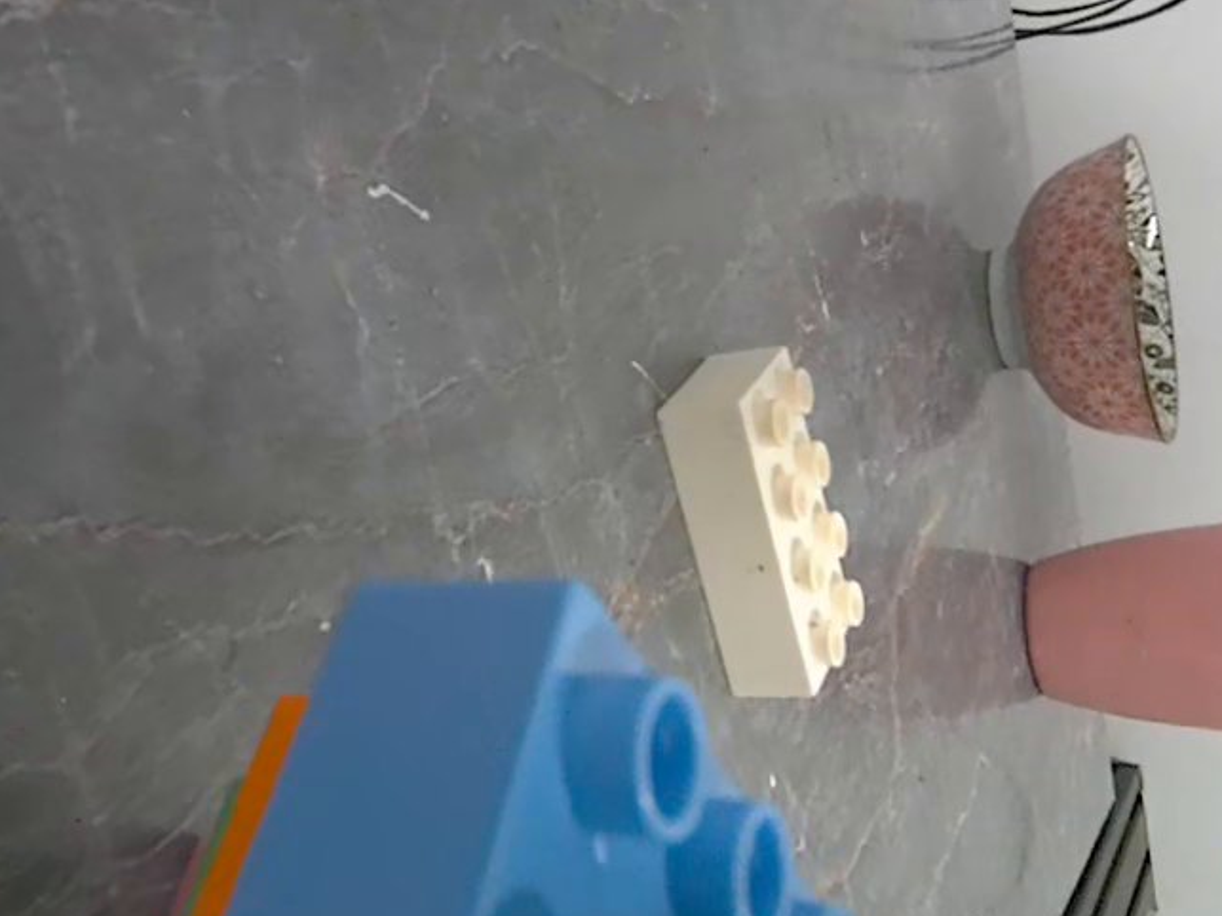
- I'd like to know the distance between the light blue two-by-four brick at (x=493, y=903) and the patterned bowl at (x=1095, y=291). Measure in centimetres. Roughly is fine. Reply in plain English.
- I get 48 cm.
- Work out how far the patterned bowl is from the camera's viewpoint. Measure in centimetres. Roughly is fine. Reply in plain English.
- Close to 48 cm.
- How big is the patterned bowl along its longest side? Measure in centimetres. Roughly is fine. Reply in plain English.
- Looks like 10 cm.
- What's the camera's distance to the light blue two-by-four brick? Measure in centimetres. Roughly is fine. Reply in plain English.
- About 7 cm.
